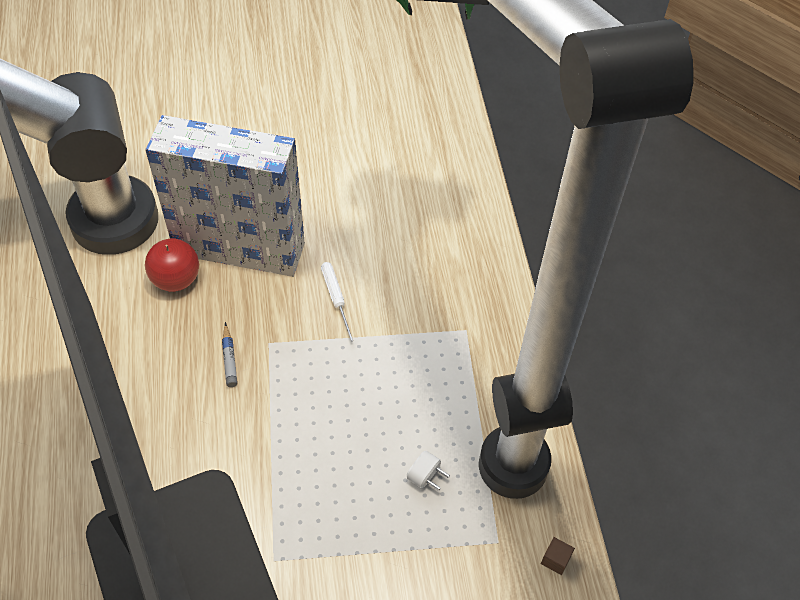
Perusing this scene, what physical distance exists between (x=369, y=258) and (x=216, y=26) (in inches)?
20.18

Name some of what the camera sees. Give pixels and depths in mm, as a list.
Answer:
- charger (425, 470): 1141 mm
- box (229, 193): 1193 mm

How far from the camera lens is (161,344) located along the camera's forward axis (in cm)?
125.2

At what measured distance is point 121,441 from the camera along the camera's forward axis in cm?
76.4

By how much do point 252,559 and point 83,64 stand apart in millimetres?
838

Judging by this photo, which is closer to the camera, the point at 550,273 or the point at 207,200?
the point at 550,273

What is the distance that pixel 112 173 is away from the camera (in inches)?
47.81

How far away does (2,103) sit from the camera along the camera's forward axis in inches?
32.01

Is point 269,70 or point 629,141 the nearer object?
point 629,141

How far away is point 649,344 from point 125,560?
4.647 ft

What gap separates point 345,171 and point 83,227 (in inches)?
14.35

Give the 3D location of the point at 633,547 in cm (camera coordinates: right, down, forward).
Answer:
(45.5, 48.2, 194.7)

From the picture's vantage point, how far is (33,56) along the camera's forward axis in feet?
5.020

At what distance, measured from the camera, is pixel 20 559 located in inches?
43.14

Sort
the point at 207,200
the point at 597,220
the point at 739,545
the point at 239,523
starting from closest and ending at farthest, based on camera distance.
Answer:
the point at 597,220 → the point at 239,523 → the point at 207,200 → the point at 739,545

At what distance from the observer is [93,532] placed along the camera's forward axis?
1.104 m

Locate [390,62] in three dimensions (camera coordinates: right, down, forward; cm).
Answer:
(-1.5, -36.6, 154.1)

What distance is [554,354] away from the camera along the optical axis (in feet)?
2.979
